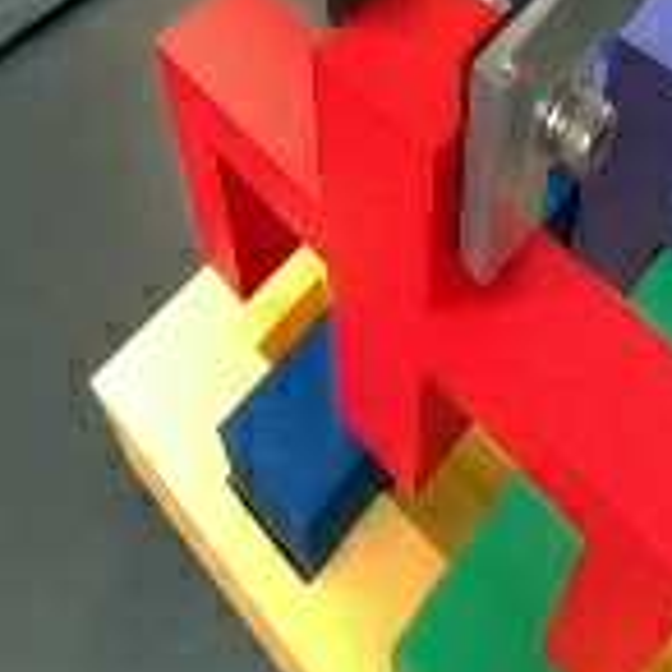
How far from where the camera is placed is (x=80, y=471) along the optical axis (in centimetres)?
30.7

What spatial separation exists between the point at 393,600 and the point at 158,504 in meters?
0.120

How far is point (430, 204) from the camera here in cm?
12.9

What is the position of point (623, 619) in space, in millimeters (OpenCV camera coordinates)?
(59, 43, 143)

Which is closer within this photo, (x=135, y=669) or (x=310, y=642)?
(x=310, y=642)

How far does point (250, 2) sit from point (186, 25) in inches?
0.69

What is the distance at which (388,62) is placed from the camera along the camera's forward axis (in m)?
0.133

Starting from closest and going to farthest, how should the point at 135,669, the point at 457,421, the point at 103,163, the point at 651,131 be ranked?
the point at 457,421
the point at 651,131
the point at 135,669
the point at 103,163

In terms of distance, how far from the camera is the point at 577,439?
13.3 cm

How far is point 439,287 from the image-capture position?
0.146 meters

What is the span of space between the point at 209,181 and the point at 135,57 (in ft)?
0.806

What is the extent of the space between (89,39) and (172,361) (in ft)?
0.781

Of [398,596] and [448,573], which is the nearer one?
[448,573]

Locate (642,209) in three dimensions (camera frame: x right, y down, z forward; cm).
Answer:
(10.4, -3.2, 23.5)

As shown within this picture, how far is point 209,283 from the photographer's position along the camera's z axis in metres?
0.276

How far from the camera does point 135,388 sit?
257mm

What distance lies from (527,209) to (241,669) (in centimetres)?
18.6

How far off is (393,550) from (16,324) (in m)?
0.213

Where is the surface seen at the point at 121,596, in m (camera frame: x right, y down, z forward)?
(-0.082, 0.075, 0.282)

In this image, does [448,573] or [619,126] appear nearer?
[448,573]

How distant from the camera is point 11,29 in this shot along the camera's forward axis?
1.410 ft

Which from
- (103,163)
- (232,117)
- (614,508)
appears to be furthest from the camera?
(103,163)

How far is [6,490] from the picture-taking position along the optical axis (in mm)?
307
